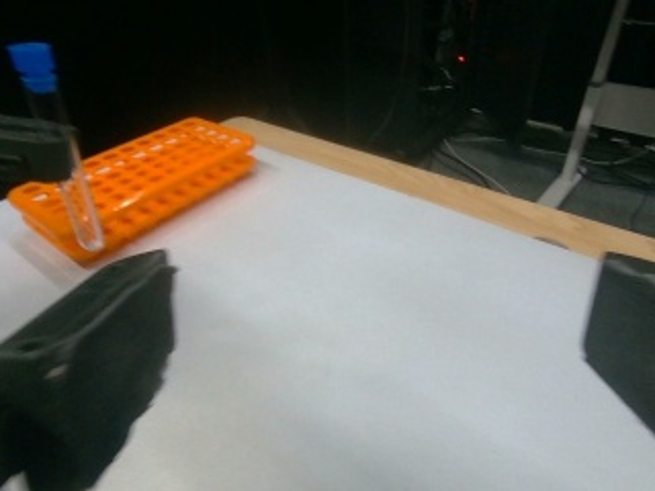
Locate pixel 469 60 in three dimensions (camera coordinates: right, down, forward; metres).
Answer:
(0.640, -0.832, 1.979)

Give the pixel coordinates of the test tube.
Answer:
(84,217)

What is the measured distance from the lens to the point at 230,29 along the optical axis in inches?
59.42

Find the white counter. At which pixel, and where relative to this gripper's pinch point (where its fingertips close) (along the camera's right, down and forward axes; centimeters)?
[361, 307], offset (1.8, 4.3, 25.7)

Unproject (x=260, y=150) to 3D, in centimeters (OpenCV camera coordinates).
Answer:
(-9.1, -13.0, 60.9)

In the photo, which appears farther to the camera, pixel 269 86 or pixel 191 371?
pixel 269 86

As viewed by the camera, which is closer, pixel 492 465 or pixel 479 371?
pixel 492 465

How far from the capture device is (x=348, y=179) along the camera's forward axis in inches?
21.25

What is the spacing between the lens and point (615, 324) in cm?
8.1

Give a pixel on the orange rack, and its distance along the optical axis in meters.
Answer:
(140, 170), 0.480 meters

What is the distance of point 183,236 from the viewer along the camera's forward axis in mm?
461

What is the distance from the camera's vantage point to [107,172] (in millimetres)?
482

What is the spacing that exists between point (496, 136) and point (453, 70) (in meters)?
0.355

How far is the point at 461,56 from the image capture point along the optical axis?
198.6cm

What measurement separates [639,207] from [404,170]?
1.373 m

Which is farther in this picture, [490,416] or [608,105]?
[608,105]

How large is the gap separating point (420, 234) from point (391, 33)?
123.3cm

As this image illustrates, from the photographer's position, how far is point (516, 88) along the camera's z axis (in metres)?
1.632

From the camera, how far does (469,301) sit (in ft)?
1.212

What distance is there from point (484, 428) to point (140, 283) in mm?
266
